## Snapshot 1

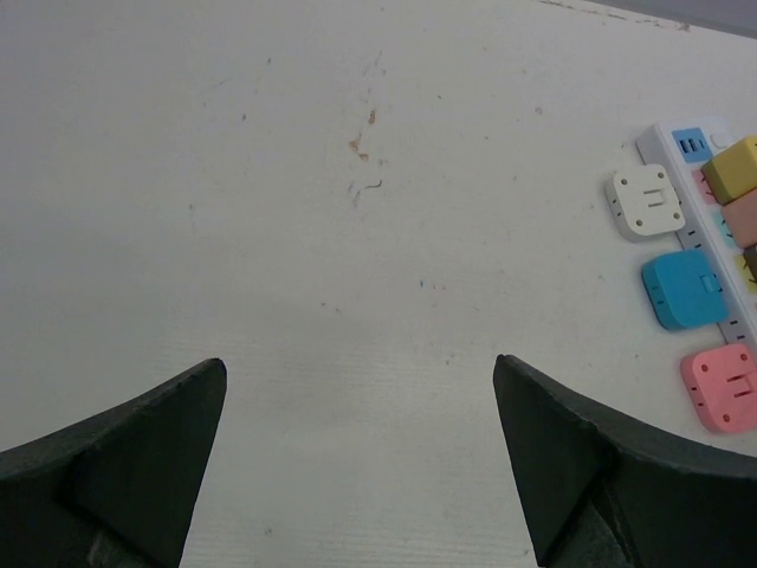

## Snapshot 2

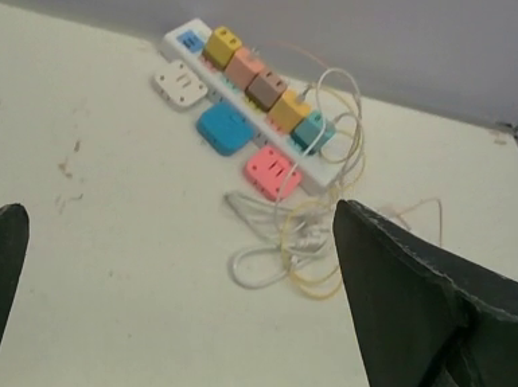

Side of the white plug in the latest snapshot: left.
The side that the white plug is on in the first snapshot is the right.
